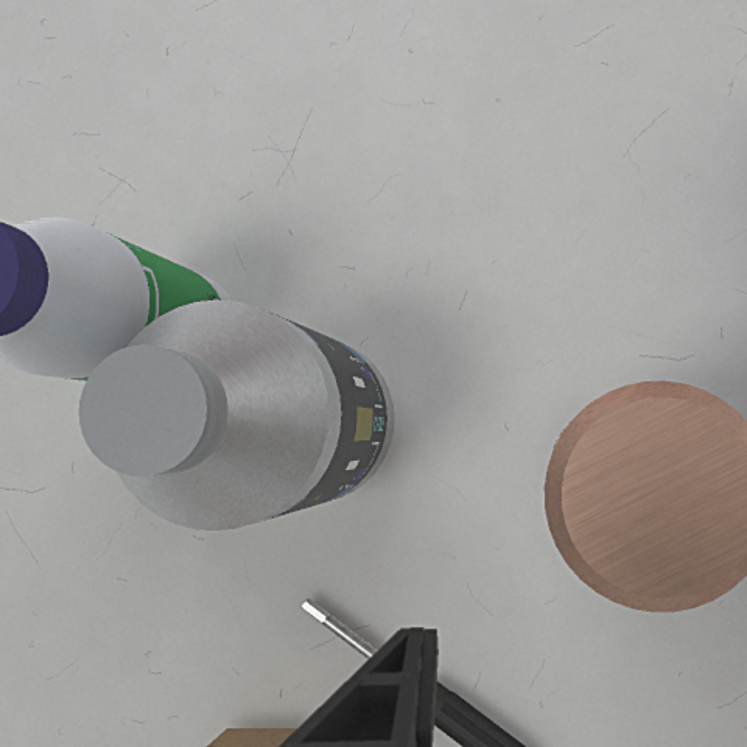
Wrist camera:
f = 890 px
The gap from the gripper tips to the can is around eight centimetres.
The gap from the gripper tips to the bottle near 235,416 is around thirteen centimetres.
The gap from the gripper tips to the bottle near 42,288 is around nineteen centimetres.
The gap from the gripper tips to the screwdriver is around twenty-two centimetres.
